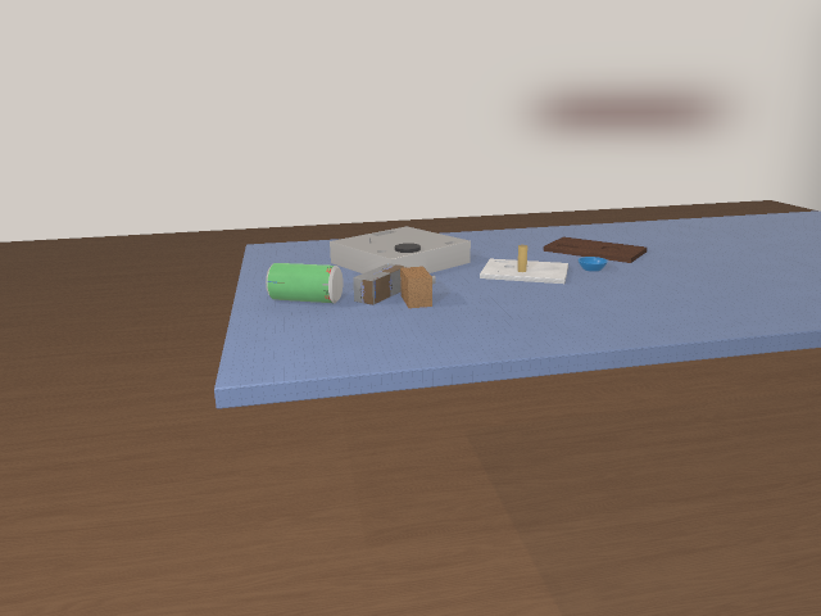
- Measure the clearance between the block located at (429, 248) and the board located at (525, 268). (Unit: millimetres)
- ~41 millimeters
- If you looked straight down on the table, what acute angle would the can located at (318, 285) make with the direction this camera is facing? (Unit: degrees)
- ~77°
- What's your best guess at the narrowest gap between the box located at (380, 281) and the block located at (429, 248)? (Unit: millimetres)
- ~17 millimeters
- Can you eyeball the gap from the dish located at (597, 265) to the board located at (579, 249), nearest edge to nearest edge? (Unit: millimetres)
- ~57 millimeters
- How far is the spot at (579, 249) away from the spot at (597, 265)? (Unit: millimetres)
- ~147 millimeters
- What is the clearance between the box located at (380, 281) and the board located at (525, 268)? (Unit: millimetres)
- ~155 millimeters
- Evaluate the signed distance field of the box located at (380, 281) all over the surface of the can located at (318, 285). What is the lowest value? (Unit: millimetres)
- ~26 millimeters
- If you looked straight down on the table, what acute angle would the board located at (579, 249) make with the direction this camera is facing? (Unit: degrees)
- ~54°
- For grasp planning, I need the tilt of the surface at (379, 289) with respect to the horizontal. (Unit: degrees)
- ~90°
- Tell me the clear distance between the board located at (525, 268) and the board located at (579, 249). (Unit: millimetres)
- ~101 millimeters
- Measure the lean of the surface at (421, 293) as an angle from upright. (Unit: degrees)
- ~0°
